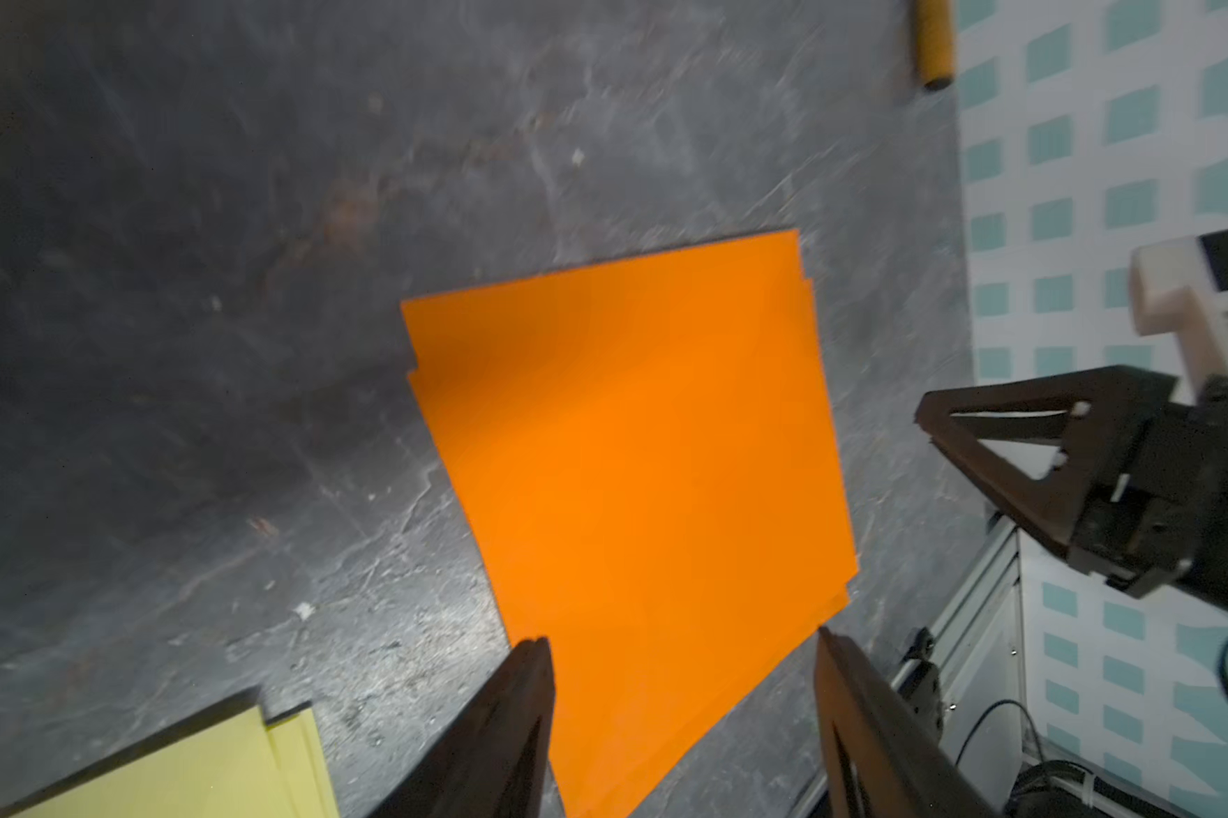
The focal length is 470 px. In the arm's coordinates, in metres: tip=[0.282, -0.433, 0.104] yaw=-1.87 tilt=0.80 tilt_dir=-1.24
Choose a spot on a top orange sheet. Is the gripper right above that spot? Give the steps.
Top orange sheet: pixel (621, 390)
Spot straight below the gripper: (513, 553)
Offset right in the image ≈ 0.044 m
Offset up in the image ≈ 0.053 m
Image right, in the arm's axes = (cos(yaw), sin(yaw)) = (cos(-1.87), sin(-1.87)) = (-0.295, -0.956)
Image up, in the arm's axes = (-sin(yaw), cos(yaw)) = (0.956, -0.295)
Move = offset right × image right + offset up × image up = 0.044 × (-0.295, -0.956) + 0.053 × (0.956, -0.295) = (0.038, -0.058) m
Goal = tip + move = (0.282, -0.433) + (0.038, -0.058) = (0.320, -0.491) m
Length of the move = √(0.038² + (-0.058)²) = 0.069 m
Lined up (within 0.02 m)? 0.069 ≥ 0.02, so no
